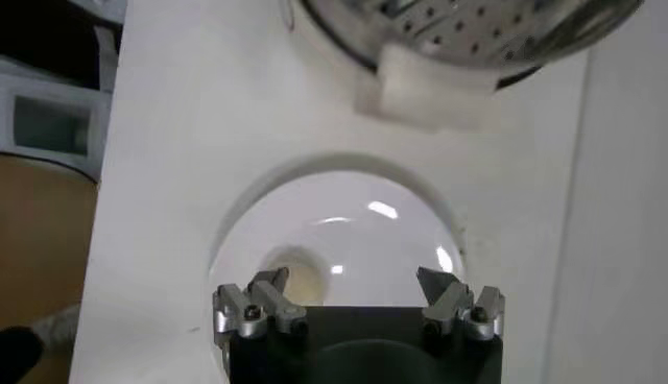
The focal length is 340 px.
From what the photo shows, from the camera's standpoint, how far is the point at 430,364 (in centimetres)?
12.8

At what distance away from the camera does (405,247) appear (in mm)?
413

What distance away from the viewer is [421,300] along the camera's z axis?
42.1 cm

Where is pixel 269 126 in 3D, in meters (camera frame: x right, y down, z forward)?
(-0.080, -0.078, 0.401)

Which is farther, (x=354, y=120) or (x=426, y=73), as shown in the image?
(x=354, y=120)

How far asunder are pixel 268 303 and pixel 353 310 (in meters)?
0.04

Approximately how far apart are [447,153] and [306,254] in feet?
0.70

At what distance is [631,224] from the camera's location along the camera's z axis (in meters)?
0.39

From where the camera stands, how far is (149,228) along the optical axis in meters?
0.39

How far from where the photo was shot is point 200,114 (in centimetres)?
39.0

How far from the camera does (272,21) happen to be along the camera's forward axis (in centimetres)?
39.9

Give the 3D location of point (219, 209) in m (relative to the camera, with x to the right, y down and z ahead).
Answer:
(-0.137, 0.018, 0.395)

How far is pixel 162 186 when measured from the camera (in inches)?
15.20

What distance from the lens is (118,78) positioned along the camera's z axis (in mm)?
380

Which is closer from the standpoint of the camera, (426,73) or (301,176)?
(426,73)

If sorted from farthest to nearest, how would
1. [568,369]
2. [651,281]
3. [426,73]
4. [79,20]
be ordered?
[79,20], [568,369], [651,281], [426,73]

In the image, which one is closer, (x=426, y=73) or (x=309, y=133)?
(x=426, y=73)

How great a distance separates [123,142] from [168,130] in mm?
50

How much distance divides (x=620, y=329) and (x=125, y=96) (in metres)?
0.62

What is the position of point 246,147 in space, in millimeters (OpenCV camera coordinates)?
(-106, -53, 398)

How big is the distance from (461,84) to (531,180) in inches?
10.75

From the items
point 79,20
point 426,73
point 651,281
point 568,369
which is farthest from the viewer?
point 79,20

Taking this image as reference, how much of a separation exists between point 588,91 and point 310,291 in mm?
449
